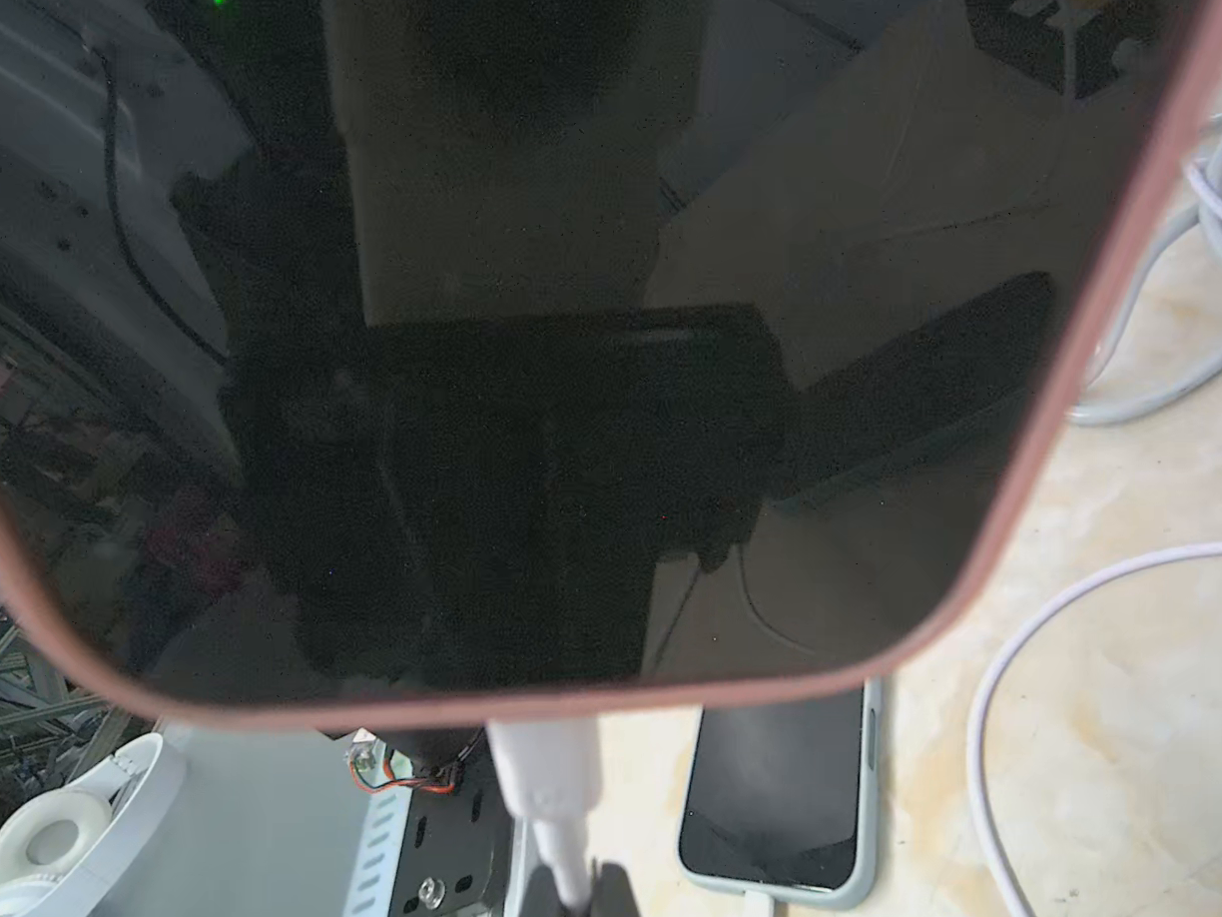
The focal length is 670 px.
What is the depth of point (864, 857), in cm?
21.1
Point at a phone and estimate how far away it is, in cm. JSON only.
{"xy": [782, 791], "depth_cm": 24.0}
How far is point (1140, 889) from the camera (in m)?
0.17
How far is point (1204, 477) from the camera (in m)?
0.22
